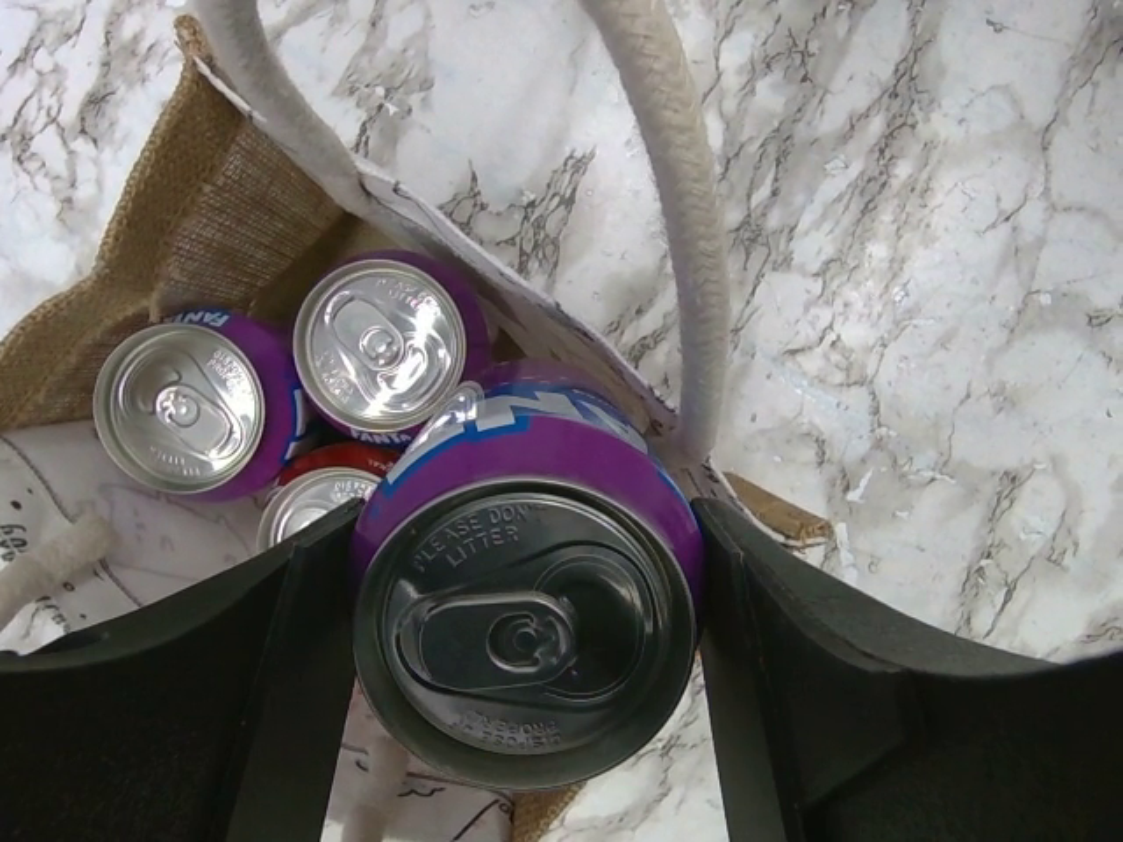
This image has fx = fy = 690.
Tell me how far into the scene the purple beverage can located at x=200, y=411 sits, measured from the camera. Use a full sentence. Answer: Measured from the camera, the purple beverage can located at x=200, y=411 is 21.6 centimeters away.
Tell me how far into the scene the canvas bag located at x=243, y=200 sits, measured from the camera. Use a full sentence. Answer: Measured from the camera, the canvas bag located at x=243, y=200 is 21.5 centimeters away.
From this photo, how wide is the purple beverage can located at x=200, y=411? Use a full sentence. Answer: The width of the purple beverage can located at x=200, y=411 is 6.1 centimeters.
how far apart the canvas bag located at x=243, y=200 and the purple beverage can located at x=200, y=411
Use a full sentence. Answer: The Euclidean distance from the canvas bag located at x=243, y=200 to the purple beverage can located at x=200, y=411 measures 6.8 centimeters.
